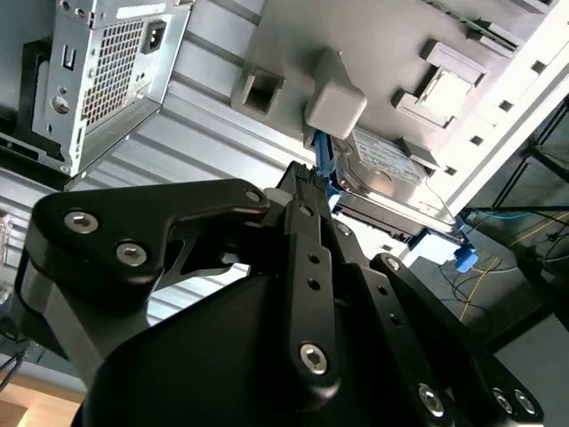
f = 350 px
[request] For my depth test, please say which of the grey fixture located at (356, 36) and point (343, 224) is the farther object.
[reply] the grey fixture located at (356, 36)
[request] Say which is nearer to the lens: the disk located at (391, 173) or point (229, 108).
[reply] the disk located at (391, 173)
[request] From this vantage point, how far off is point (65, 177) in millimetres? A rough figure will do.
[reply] about 211 millimetres
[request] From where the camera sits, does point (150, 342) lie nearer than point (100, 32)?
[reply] yes
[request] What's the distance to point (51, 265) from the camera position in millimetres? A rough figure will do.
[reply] about 69 millimetres
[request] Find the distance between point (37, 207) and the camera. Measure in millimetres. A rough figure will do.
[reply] about 71 millimetres
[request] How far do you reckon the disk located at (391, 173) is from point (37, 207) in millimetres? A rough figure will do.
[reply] about 241 millimetres
